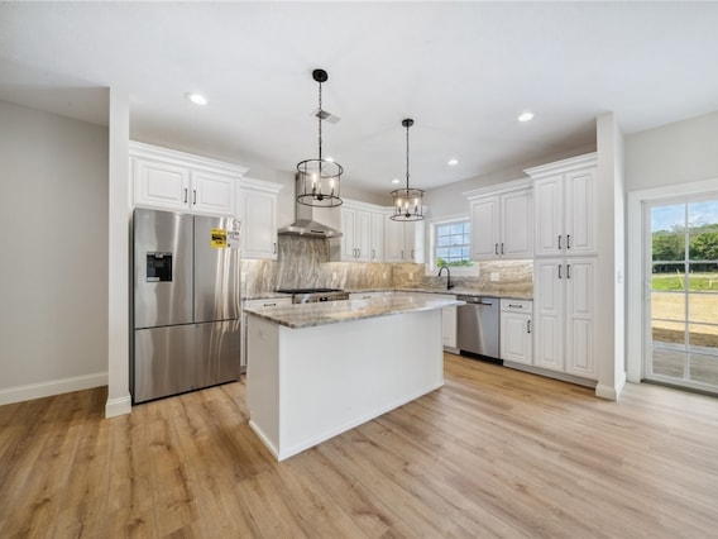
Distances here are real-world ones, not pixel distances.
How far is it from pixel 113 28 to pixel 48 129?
1.83 metres

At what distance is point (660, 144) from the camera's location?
3.15 m

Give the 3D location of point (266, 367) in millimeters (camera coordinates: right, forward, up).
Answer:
(-661, 2172, -700)

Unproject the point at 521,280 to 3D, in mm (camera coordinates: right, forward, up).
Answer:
(2334, 4321, -155)

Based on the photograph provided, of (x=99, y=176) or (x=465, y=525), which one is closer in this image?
(x=465, y=525)

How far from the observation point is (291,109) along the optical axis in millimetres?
2884

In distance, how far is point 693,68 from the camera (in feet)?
7.48

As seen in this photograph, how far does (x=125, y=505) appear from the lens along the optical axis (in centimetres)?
161

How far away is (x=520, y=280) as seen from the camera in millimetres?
4337

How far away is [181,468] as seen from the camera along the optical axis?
1.90m

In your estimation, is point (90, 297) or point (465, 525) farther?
point (90, 297)

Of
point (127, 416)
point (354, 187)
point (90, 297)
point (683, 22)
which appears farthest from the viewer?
point (354, 187)

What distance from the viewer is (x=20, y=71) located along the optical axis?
237 cm

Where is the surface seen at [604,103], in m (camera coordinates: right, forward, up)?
(2.24, 2.74, 1.51)

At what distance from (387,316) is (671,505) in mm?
1945

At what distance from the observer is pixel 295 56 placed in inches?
85.4

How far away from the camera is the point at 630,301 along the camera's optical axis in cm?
333

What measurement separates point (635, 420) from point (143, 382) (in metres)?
4.29

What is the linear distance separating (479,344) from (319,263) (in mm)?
2769

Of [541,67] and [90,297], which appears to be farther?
[90,297]

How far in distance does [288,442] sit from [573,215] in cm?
359

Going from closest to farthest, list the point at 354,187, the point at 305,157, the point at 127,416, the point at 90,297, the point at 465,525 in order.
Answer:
the point at 465,525
the point at 127,416
the point at 90,297
the point at 305,157
the point at 354,187

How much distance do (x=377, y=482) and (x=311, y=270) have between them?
3.58 metres
